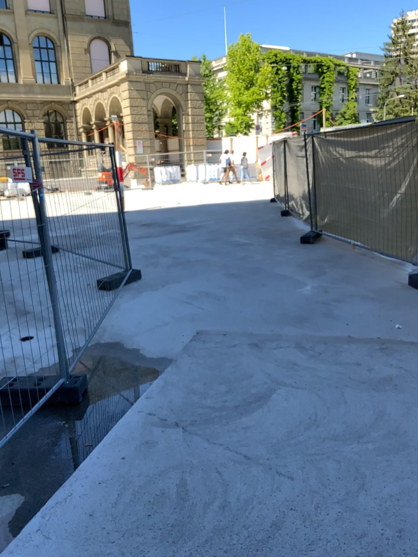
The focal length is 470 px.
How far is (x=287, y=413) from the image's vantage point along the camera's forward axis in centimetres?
300

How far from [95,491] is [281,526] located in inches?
36.0

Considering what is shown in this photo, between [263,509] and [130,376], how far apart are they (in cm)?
205

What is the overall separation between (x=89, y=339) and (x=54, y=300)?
4.37 ft

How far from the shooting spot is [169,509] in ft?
7.03

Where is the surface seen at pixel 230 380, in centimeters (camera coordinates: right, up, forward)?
(16, -79, 354)

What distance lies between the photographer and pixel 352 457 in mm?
2498

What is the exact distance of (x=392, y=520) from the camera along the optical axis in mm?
2023

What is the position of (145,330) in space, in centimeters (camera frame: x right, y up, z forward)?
(-66, -55, 483)

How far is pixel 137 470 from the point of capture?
2461 mm

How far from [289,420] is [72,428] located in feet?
4.79

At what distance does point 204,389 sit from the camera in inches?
135

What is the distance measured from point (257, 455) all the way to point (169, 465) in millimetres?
475

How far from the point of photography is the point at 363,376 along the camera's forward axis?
137 inches

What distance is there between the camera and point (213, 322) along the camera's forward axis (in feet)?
16.1

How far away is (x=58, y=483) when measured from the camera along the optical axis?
2.64 meters

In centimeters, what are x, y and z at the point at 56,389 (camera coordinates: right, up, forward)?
(-116, -85, 355)
